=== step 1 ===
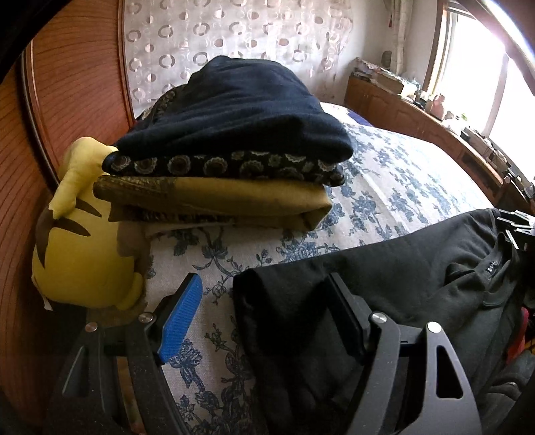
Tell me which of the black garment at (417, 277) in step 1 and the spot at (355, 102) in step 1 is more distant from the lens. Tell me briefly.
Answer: The spot at (355, 102) in step 1 sits farther back.
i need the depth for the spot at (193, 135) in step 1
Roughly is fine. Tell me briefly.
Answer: Close to 0.11 metres.
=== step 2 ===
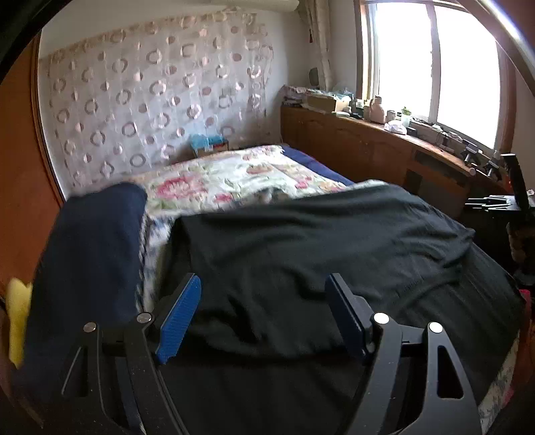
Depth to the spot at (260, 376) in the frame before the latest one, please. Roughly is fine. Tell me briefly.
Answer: Roughly 0.09 metres from the viewpoint.
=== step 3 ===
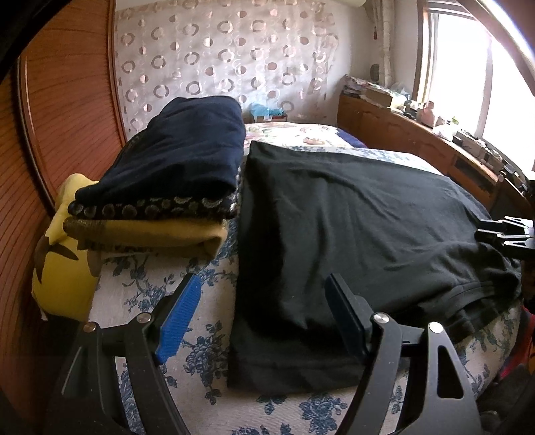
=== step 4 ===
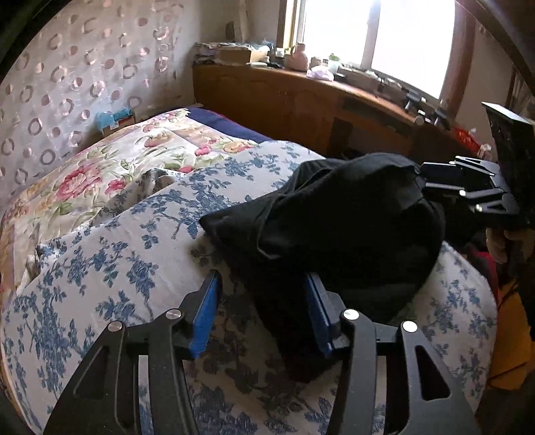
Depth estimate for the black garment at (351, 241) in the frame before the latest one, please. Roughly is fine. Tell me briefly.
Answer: 0.19 metres.
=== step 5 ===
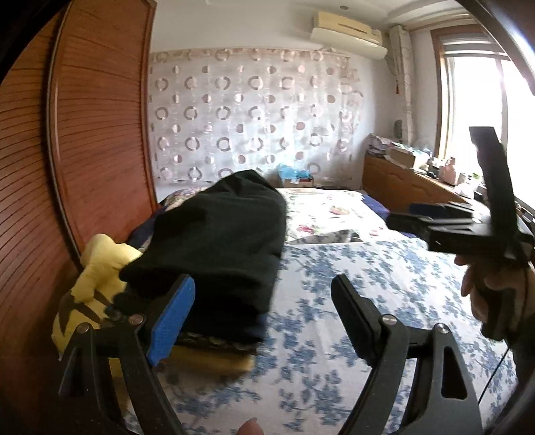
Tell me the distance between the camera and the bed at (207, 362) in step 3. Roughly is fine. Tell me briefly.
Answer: I'd estimate 0.11 metres.
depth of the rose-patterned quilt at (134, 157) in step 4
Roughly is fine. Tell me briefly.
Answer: I'd say 0.71 metres.
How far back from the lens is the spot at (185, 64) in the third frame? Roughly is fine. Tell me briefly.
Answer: It's about 1.32 metres away.
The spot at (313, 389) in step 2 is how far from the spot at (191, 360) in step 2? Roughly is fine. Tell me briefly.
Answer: roughly 0.10 metres
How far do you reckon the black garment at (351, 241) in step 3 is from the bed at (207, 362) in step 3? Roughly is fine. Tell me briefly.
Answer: Close to 0.16 metres.
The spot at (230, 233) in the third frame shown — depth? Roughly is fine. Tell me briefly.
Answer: It's 0.20 metres away.
